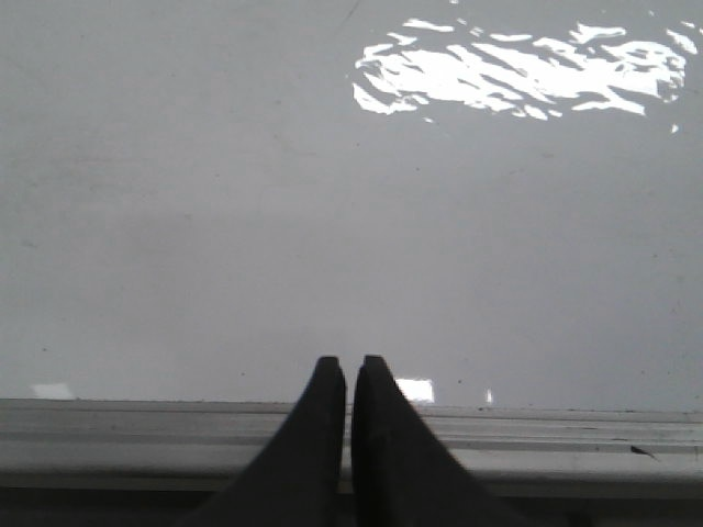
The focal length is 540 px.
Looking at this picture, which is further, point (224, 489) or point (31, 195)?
point (31, 195)

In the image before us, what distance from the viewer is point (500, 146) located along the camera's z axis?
0.610ft

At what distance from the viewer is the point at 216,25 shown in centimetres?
19.3

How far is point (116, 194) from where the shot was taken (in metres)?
0.183

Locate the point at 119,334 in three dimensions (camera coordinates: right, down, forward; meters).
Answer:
(-0.075, 0.030, 0.175)

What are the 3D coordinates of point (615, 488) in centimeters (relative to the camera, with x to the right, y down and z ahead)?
(7.5, 7.1, 15.7)

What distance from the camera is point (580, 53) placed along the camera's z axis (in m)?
0.191

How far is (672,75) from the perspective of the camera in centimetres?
19.0

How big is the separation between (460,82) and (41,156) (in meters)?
0.145

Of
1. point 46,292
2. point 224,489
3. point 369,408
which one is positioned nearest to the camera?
point 224,489

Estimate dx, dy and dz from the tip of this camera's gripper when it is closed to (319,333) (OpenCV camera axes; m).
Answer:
(-0.010, -0.003, 0.059)

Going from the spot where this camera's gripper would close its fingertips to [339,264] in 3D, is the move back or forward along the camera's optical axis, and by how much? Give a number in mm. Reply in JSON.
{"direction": "forward", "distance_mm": 63}

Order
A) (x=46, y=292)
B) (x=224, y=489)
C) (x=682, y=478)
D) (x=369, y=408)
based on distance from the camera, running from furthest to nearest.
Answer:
1. (x=46, y=292)
2. (x=682, y=478)
3. (x=369, y=408)
4. (x=224, y=489)

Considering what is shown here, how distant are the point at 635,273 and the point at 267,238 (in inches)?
4.79

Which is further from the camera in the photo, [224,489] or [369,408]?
[369,408]

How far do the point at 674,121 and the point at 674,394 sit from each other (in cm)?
9.1

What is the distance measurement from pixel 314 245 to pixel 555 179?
84 millimetres

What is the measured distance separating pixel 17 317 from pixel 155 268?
0.150ft

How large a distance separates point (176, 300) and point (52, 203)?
0.053 m

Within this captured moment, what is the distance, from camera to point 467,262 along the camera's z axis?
0.180 metres

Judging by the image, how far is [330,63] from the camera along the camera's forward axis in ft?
0.626

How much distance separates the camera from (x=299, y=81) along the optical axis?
0.622 feet

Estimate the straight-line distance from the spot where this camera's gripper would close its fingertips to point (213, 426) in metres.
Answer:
0.059

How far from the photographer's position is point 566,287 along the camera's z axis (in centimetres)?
17.8

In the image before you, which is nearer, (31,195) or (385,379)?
(385,379)

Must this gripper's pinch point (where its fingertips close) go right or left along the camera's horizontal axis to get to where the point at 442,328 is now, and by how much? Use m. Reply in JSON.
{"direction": "right", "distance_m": 0.030}

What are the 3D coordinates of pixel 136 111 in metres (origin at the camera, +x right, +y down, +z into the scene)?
(-0.074, -0.045, 0.188)
